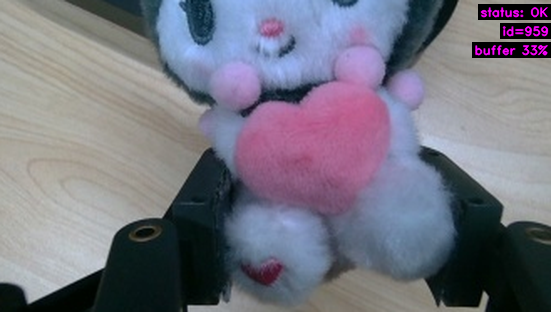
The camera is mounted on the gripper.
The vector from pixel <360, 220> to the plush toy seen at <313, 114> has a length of 2.3 centimeters.
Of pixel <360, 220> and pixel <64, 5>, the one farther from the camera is pixel <64, 5>.
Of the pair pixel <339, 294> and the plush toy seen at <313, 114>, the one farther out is pixel <339, 294>.
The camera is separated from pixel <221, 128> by 8.7 centimeters.
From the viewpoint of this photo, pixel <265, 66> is 7.7 centimeters away.
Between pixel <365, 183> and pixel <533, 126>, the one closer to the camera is pixel <365, 183>.
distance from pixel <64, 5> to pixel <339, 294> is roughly 22.9 centimeters
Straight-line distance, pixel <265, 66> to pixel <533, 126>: 19.3 centimeters.
